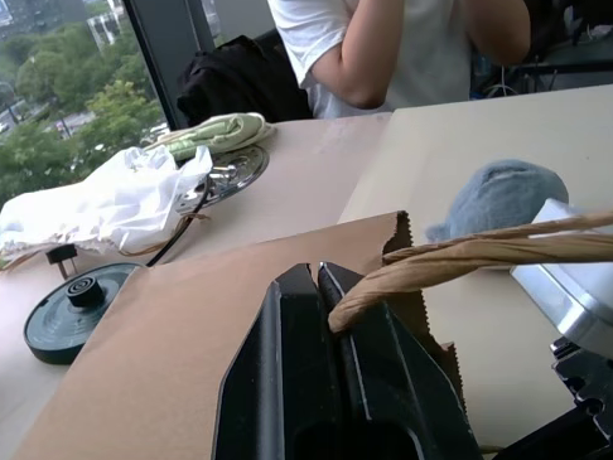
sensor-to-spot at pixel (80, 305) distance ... 41.1 cm
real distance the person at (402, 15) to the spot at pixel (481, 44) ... 17.8 cm
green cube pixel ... Green cube not visible
